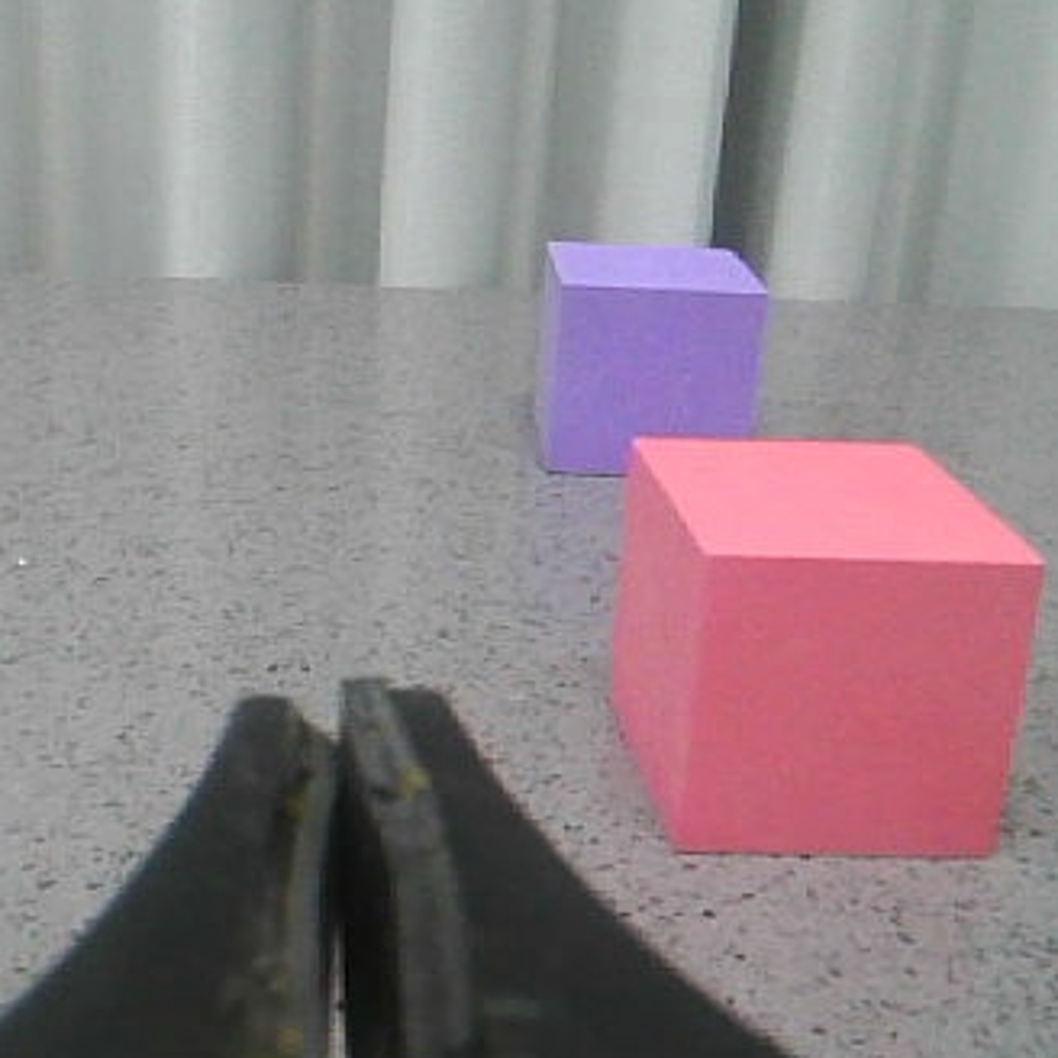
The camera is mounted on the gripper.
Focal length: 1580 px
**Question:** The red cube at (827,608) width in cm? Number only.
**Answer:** 8

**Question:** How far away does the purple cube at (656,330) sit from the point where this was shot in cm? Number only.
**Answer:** 46

